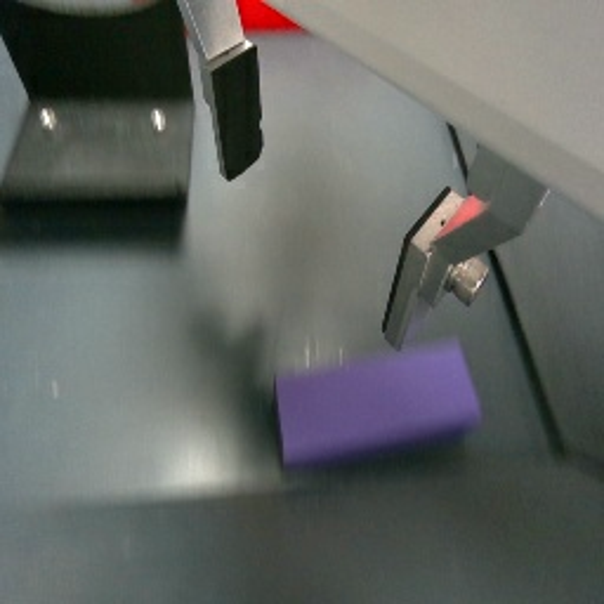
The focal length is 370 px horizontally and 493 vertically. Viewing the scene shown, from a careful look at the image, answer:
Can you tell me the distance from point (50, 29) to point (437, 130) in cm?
28.7

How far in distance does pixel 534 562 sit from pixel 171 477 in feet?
0.509

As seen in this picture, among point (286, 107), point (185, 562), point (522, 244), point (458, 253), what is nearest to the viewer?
point (458, 253)

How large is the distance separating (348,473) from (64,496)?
0.439ft

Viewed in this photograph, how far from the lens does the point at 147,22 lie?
24.3 centimetres

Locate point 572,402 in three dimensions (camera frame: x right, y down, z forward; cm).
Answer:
(14.6, 4.0, 19.2)

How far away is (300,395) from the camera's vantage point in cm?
17.9

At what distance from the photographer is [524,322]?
21.8 cm

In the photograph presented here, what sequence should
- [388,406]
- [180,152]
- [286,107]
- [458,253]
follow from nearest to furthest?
1. [458,253]
2. [388,406]
3. [180,152]
4. [286,107]

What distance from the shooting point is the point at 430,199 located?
0.268m

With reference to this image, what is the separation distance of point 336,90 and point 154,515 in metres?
0.275

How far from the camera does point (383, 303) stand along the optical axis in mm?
229

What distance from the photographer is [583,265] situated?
8.01 inches

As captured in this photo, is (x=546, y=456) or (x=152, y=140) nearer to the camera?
(x=546, y=456)

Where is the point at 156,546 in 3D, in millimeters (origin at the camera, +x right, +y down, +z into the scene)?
(-54, 71, 142)

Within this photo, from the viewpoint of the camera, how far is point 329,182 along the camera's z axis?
26.8 centimetres

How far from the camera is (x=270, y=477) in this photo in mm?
182

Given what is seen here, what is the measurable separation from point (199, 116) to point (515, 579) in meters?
0.285

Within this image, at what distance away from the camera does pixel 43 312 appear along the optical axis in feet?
0.686

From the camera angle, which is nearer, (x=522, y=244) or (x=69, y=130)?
(x=522, y=244)

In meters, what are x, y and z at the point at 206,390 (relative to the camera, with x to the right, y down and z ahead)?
(-0.048, 0.036, 0.198)

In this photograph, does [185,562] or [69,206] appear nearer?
[185,562]

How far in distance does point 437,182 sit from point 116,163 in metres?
0.231
